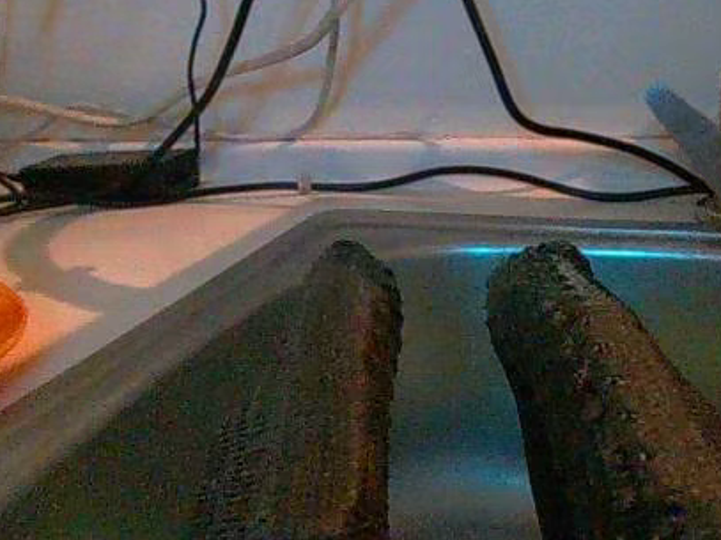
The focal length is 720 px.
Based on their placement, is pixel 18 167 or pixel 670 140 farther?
pixel 18 167

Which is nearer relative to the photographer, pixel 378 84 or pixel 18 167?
pixel 378 84

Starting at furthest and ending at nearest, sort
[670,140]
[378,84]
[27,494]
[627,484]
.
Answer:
[378,84], [670,140], [27,494], [627,484]

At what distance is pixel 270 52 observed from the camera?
1.674 feet

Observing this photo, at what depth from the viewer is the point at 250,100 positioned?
548 millimetres

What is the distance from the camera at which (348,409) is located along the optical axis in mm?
68

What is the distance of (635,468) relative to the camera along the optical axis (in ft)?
0.201

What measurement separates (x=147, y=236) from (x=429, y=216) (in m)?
0.189

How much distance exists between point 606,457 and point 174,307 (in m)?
0.326

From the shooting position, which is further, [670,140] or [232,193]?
[232,193]

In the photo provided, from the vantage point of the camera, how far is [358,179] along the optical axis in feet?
1.740

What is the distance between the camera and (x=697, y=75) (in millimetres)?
403

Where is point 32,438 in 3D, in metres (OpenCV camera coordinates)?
(-0.120, 0.061, 0.272)

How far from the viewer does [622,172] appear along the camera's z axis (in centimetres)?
44.1

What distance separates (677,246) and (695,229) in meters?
0.020

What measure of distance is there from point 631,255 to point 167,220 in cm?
31.5

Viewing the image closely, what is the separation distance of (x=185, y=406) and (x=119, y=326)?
62mm

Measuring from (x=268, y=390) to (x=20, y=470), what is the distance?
0.221 m

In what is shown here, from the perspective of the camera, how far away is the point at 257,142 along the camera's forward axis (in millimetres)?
564

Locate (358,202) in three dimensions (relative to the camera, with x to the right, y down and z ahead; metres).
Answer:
(-0.001, -0.048, 0.502)

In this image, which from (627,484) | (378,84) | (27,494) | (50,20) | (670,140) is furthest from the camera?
(50,20)

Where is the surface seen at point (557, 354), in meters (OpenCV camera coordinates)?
(0.021, 0.009, 0.076)

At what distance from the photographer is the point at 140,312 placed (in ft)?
1.212
